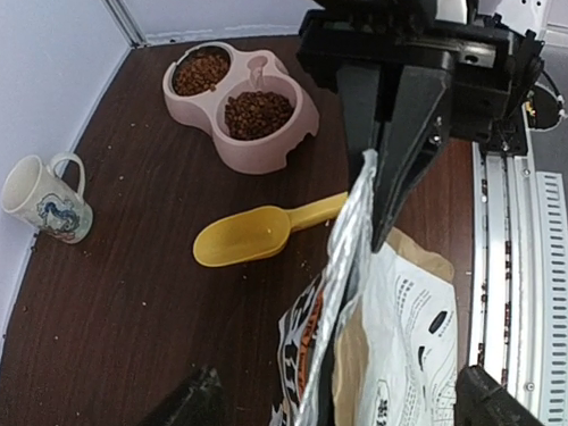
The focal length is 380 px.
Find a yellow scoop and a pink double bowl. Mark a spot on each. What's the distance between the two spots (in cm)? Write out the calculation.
Yellow scoop: at (256, 234), depth: about 45.5 cm
Pink double bowl: at (256, 71), depth: about 58.3 cm
Gap in the image plane: about 24.7 cm
Depth gap = 58.3 - 45.5 = 12.8 cm
Straight-line distance = sqrt(gap in the image plane^2 + depth gap^2) = sqrt(24.7^2 + 12.8^2) = 27.8 cm
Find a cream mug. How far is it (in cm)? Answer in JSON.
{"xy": [36, 195], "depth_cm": 40.9}
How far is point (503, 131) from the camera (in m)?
0.50
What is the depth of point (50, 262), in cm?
50.6
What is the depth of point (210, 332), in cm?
42.9
